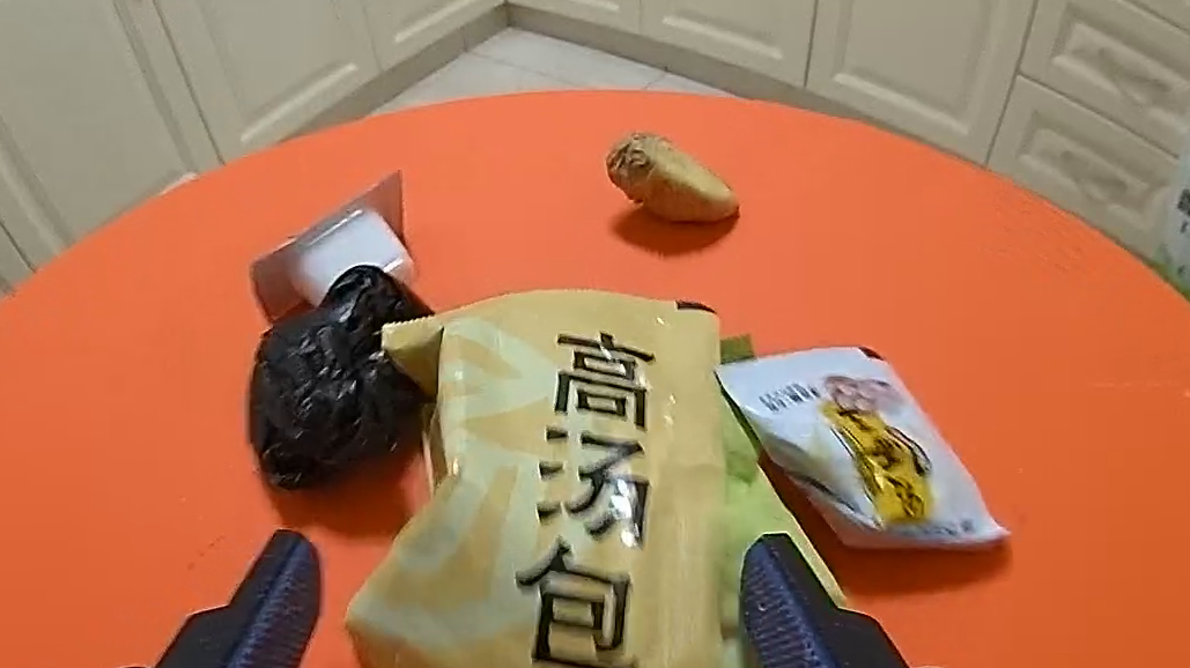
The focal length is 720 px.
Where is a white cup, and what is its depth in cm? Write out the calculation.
Location: (335, 259)
Edge pixels: (250, 266), (400, 232)
Size in the image = sqrt((400 - 250)^2 + (266 - 232)^2) = 154 px
True size: about 4.1 cm
Distance from the camera = focal length * true size / size in the image = 720 * 4.1 / 154 = 19.2 cm
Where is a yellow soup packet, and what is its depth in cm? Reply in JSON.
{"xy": [566, 531], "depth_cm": 11.8}
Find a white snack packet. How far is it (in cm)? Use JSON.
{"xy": [866, 451], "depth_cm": 13.4}
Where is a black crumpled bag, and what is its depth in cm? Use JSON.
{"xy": [324, 403], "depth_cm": 15.0}
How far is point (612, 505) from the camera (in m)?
0.120
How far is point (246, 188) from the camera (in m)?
0.244
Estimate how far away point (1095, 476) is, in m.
0.140
